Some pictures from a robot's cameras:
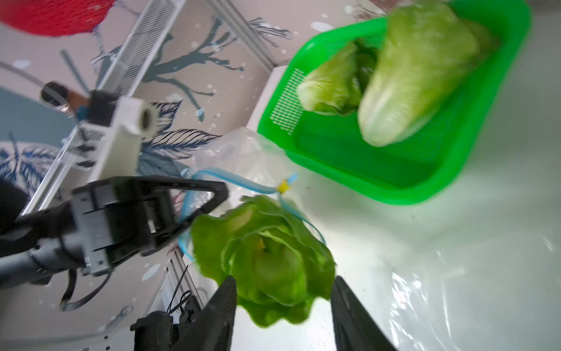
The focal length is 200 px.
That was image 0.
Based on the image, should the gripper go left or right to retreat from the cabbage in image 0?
left
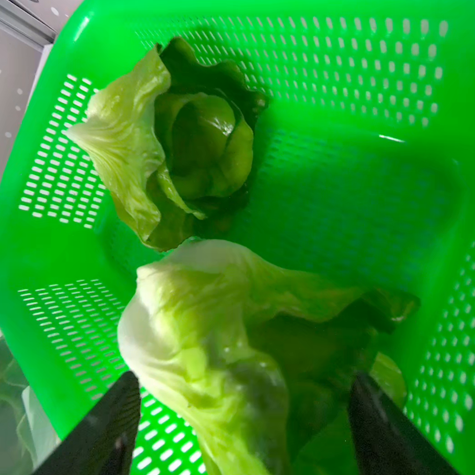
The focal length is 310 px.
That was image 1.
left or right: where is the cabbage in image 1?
left
